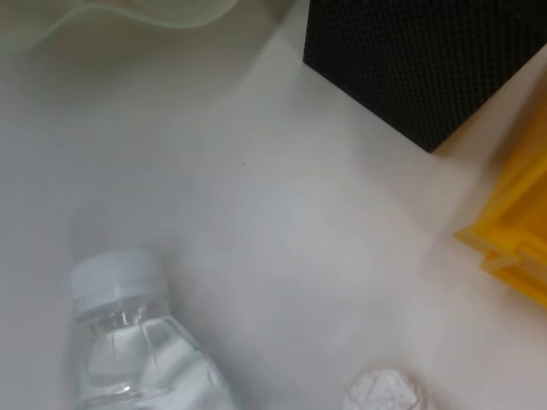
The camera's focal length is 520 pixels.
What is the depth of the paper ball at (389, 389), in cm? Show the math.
Actual size ≈ 3.2 cm
Edges: (346, 389), (428, 389)
Size in pixels = 428 − 346 = 82 px
Depth = focal length × actual size / size in pixels = 520 × 3.2 / 82 = 20.3 cm
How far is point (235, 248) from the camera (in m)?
0.22
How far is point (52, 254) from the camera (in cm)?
21.7
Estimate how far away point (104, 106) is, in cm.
22.9
